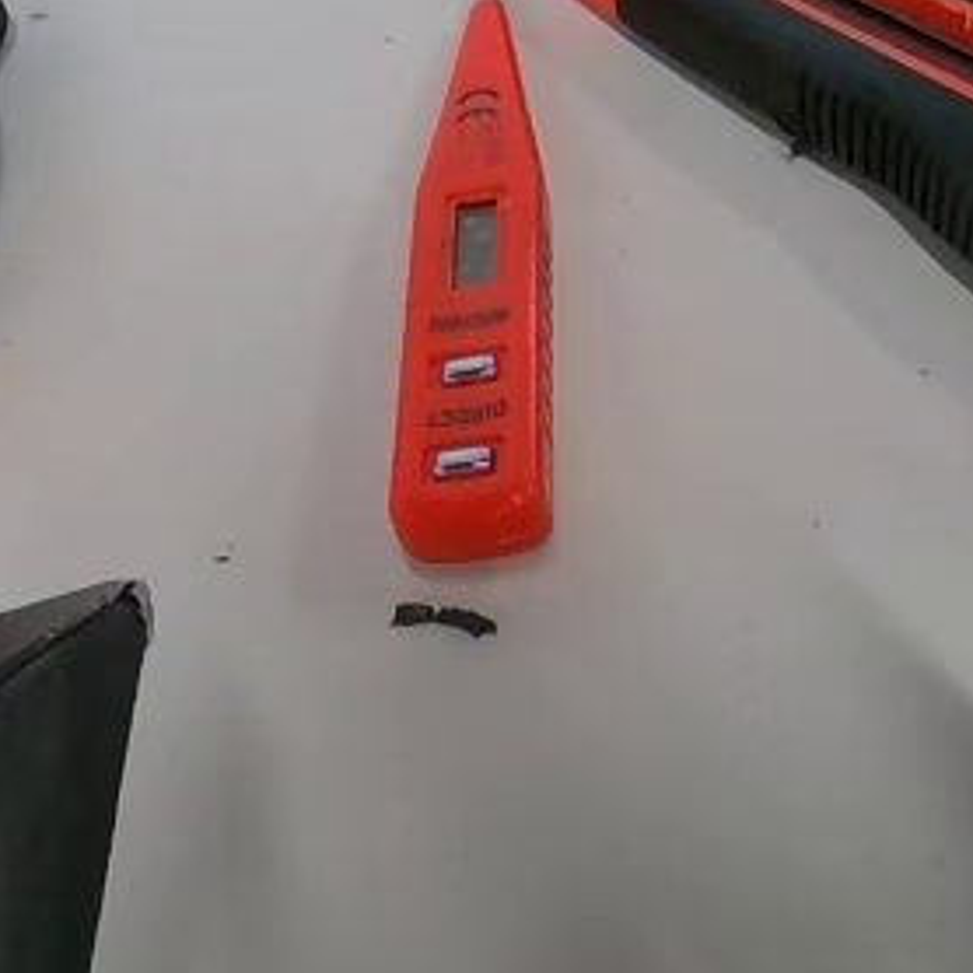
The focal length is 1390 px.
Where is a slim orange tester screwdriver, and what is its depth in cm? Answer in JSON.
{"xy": [470, 477], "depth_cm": 15.0}
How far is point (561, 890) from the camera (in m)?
0.133
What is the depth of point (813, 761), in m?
0.136
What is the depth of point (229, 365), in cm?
17.8
